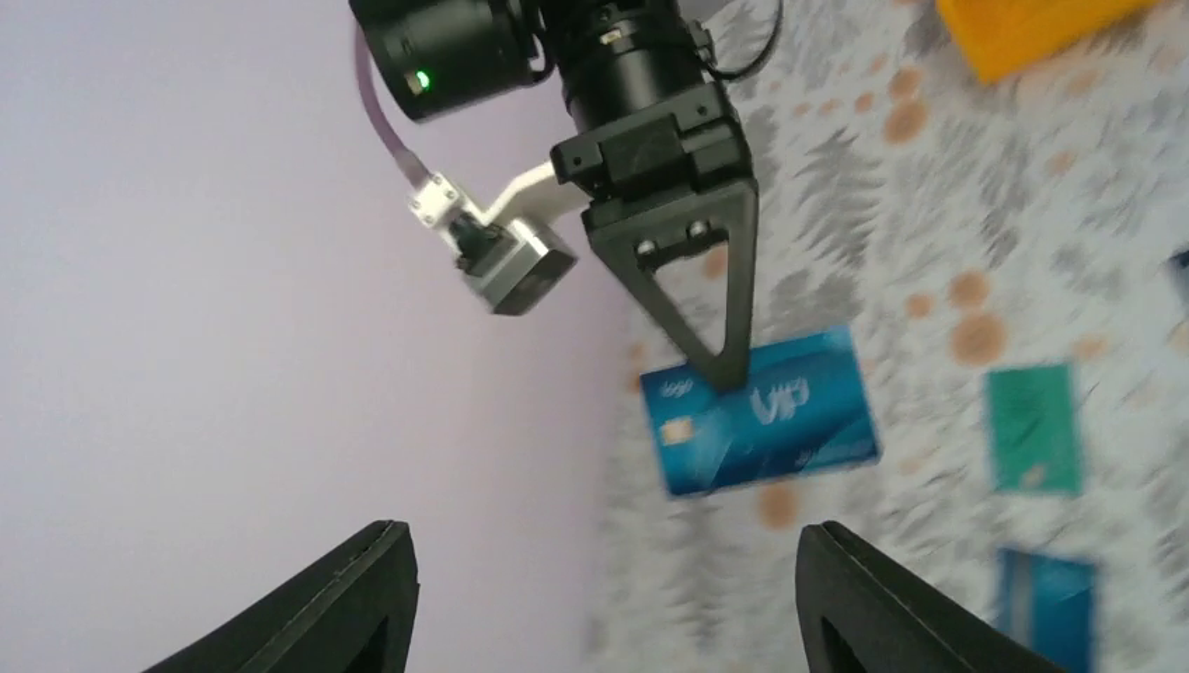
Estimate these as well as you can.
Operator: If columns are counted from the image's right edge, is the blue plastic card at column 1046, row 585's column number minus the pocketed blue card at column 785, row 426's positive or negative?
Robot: negative
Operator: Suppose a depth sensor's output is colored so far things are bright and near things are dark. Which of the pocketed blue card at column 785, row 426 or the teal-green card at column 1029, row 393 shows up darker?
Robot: the pocketed blue card
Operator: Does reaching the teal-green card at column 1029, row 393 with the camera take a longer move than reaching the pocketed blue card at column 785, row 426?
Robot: yes
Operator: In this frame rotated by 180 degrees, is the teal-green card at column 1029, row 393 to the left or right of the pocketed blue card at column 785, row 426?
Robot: left
